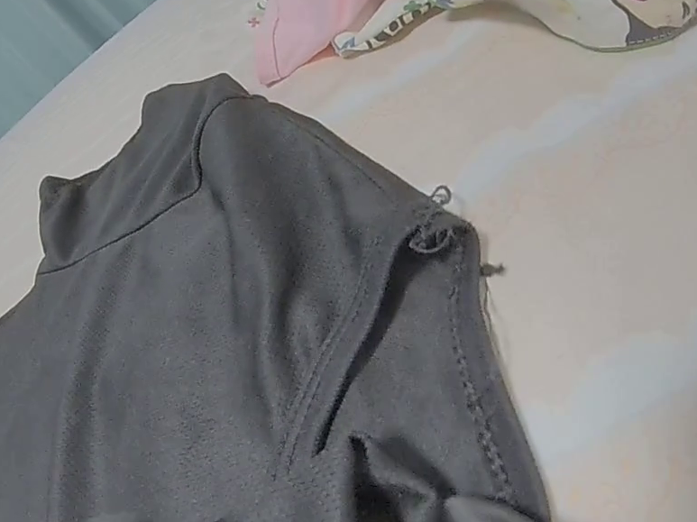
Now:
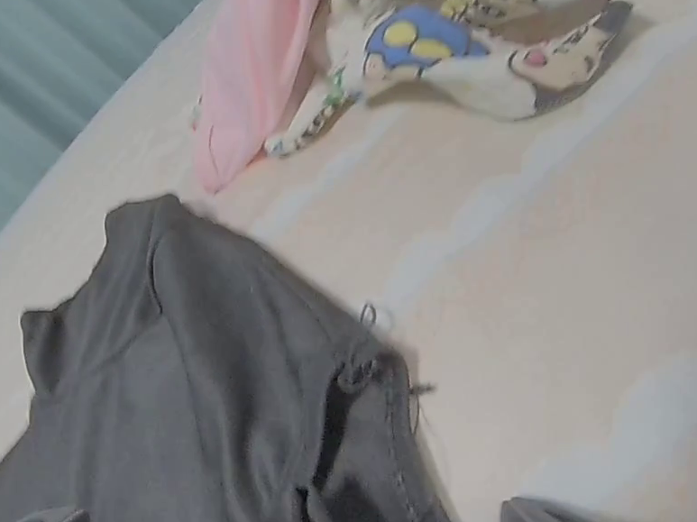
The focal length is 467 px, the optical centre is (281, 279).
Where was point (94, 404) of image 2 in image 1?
[111, 271]
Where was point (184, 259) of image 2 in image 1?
[239, 129]
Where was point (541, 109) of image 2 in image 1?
[632, 43]
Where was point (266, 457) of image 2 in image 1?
[308, 323]
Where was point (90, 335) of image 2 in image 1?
[114, 206]
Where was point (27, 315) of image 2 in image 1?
[48, 182]
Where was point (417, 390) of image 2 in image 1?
[485, 270]
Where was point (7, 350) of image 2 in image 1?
[13, 227]
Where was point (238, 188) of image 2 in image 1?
[297, 81]
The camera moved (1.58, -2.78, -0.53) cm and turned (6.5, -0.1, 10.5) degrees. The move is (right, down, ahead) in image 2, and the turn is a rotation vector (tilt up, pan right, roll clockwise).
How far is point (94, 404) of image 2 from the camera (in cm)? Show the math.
Same point in image 1: (111, 271)
Lens distortion: too large to triangulate
Estimated depth ~ 22.7 cm
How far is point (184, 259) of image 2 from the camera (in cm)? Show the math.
Same point in image 1: (239, 129)
Lens distortion: small
Without the rotation = (239, 129) rotated by (-6.5, 0.1, -10.5) degrees = (220, 195)
Shift in y = 195 - 259 = -64 px
Pixels from centre = 195 - 279 = -84 px
Depth = (focal length * move down - pixels from centre * move ahead) / shift = (467 * (-2.78) - (-84) * (-0.53)) / (-64) = (-1298.26 - 44.52) / (-64) = -1342.78 / (-64) = 21.0 cm
